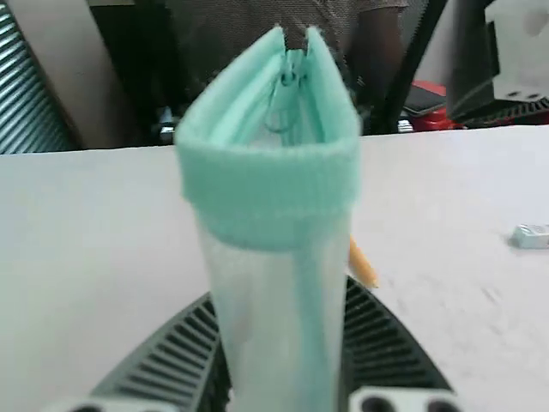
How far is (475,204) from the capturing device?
40.0cm

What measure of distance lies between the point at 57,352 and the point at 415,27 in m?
0.644

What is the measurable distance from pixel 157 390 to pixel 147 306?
0.789 feet

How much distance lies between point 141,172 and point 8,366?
24.3 cm

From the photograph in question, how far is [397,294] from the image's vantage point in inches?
12.13

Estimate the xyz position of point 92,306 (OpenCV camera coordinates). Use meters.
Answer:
(-0.143, 0.078, 0.305)

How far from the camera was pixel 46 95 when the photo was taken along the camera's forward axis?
998mm

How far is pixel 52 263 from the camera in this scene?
0.343 meters

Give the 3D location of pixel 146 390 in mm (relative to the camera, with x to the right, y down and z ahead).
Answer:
(-26, 37, 78)

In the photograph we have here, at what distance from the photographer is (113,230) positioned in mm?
376

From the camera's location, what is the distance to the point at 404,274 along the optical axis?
0.325 m

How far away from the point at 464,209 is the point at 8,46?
0.982 metres

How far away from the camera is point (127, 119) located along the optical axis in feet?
4.570

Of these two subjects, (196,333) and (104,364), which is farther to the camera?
(104,364)

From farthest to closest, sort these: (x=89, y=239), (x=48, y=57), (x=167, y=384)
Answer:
1. (x=48, y=57)
2. (x=89, y=239)
3. (x=167, y=384)

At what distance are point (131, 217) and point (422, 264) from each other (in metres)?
0.279

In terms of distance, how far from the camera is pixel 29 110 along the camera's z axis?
0.928 m

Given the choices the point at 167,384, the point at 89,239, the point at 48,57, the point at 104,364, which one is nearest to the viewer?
the point at 167,384

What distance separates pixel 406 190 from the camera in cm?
42.0

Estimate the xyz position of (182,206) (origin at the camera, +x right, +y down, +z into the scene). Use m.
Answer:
(-0.097, -0.001, 0.404)

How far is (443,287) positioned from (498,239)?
0.092 metres

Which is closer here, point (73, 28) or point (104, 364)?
point (104, 364)
